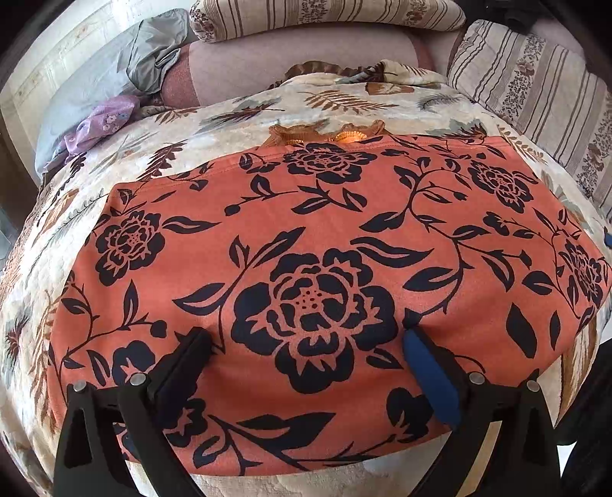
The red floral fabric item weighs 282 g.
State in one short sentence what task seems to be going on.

The gripper seems to be handling a floral cloth item on a bed, perhaps to fold or straighten it.

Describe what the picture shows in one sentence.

A reddish-orange cloth item with a black floral pattern lies on a leaf-patterned cover, with two dark gripper fingers reaching toward it and striped cushions behind.

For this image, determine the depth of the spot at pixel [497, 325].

3.3 inches.

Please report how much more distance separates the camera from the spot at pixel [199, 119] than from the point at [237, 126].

2.5 inches.

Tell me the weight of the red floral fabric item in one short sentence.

The red floral fabric item weighs 282 g.

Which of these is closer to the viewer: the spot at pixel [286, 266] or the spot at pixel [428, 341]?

The spot at pixel [428, 341].

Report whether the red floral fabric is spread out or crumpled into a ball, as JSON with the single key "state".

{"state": "spread out"}

